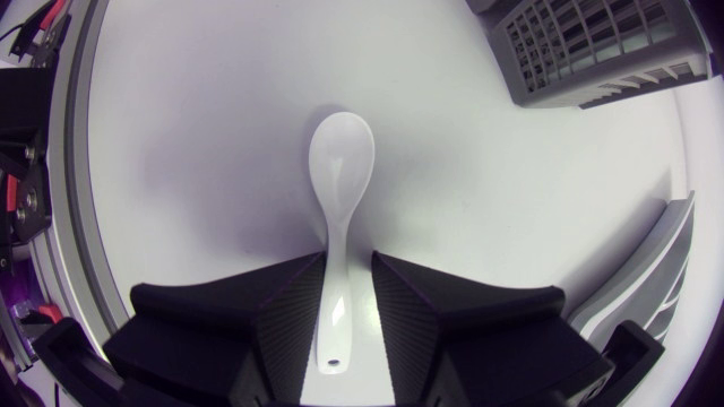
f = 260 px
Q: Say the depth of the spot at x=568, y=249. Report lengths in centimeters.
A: about 12.4 centimeters
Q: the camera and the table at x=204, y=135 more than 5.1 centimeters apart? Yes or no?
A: yes
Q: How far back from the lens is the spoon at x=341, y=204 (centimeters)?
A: about 11.0 centimeters
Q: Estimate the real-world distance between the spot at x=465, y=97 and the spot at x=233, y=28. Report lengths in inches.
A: about 5.0 inches
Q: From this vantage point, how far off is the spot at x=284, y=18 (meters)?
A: about 0.109 meters
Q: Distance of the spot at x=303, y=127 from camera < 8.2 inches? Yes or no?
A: yes
